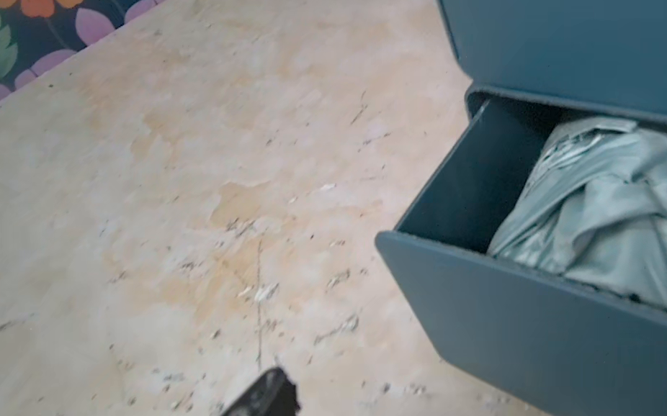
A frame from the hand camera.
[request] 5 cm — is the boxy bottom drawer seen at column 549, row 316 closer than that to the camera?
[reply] No.
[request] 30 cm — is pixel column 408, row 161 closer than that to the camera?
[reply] Yes.
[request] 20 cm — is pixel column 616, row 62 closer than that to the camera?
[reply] Yes.
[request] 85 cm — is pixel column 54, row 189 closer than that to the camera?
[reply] Yes.
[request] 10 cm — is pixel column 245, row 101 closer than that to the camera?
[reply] No.
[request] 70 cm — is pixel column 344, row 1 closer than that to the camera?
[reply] Yes.
